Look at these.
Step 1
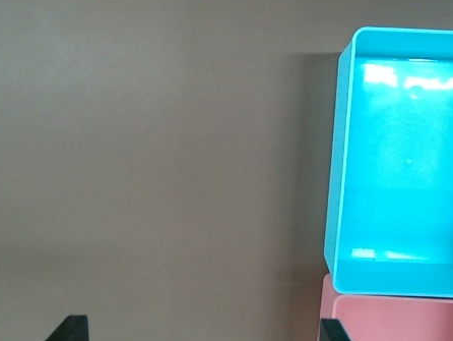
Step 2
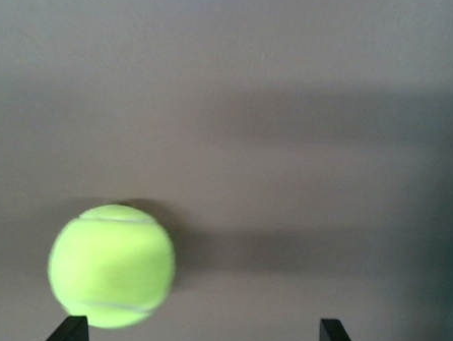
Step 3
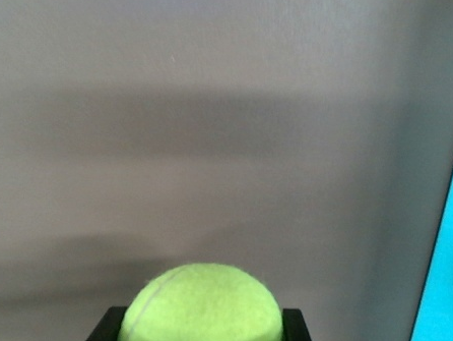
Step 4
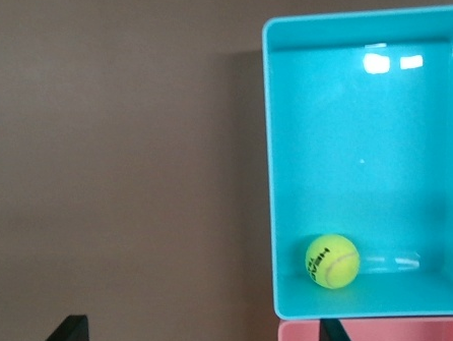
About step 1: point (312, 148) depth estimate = 0.568 m.
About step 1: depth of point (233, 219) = 0.582 m.
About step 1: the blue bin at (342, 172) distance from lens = 0.475 m.
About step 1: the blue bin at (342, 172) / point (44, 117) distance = 0.425 m.
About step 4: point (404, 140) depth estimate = 0.495 m.
